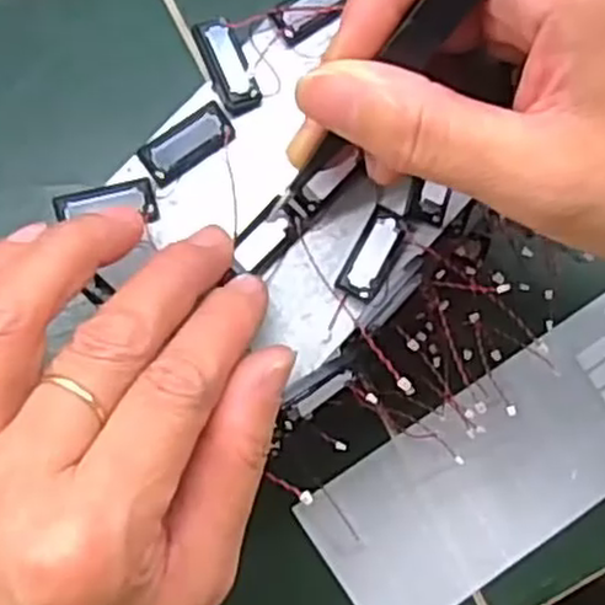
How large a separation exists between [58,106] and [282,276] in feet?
0.447

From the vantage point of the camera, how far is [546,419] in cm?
32.3

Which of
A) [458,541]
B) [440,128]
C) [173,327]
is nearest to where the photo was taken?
[440,128]

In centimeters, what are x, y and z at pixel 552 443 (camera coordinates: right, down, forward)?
(9.4, 5.3, 32.2)

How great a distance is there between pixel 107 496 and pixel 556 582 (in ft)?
0.651

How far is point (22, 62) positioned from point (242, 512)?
203 mm

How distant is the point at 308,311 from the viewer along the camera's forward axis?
250 millimetres

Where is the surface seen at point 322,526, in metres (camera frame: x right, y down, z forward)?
(0.008, 0.081, 0.316)

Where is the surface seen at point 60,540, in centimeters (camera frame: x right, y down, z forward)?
(-4.8, 4.8, 17.9)

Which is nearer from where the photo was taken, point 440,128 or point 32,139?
point 440,128

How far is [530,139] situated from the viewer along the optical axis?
0.646 feet

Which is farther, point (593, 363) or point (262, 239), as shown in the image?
point (593, 363)

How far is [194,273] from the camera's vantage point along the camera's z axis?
229mm

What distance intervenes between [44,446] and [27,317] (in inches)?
1.15

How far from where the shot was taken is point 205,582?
216 mm

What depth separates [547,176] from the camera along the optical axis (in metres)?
0.197

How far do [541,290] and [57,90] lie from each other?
0.199m

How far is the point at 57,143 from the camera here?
33.3 cm

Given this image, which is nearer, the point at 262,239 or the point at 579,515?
the point at 262,239

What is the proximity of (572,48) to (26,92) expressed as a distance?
218mm

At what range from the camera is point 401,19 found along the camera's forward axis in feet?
0.652

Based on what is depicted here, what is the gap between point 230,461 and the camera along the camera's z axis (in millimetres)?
214

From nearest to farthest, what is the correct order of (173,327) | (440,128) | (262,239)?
(440,128)
(173,327)
(262,239)
